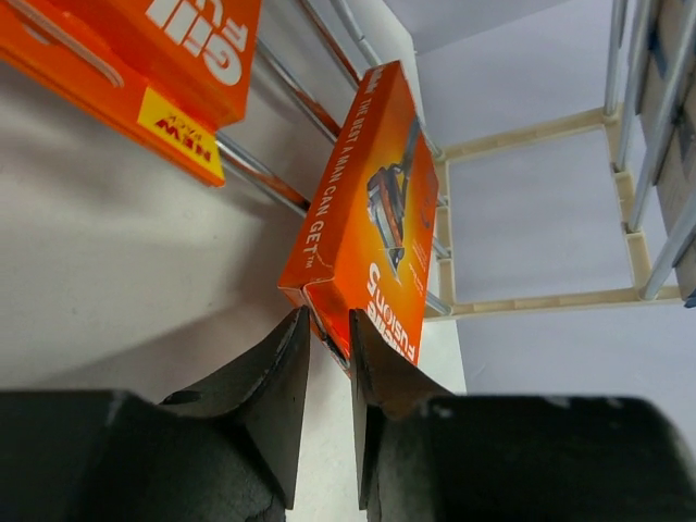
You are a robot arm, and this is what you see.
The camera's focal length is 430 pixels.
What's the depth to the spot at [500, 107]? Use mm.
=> Roughly 558 millimetres.
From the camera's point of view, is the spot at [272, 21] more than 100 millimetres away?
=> yes
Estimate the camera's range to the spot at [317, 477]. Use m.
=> 0.227 metres or so.
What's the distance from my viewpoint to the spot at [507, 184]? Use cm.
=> About 56.6 centimetres.
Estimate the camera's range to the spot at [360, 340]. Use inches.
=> 4.3 inches from the camera.
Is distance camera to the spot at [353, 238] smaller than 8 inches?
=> yes
